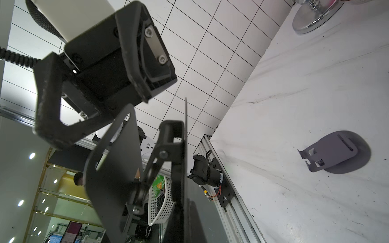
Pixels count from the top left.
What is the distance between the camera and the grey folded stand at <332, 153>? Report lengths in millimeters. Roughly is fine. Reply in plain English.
Somewhere near 318 millimeters.
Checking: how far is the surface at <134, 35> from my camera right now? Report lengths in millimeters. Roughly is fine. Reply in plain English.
95 millimeters from the camera.
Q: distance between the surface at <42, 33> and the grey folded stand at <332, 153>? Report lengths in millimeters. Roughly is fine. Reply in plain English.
Looks like 990 millimeters.
